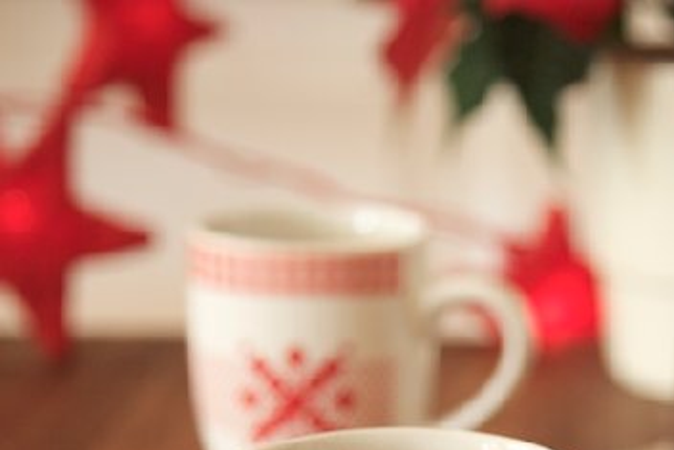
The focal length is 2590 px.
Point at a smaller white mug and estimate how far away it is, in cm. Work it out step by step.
Pixel: (326, 328)
Opposite edges: (188, 328), (525, 324)
Size in pixels = sqrt((525 - 188)**2 + (328 - 324)**2) = 337 px
Real size ~ 10.5 cm
Depth = focal length * real size / size in pixels = 2590 * 10.5 / 337 = 80.7 cm
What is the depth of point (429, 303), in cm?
83.0
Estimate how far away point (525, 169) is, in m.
1.151
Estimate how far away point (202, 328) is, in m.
0.817
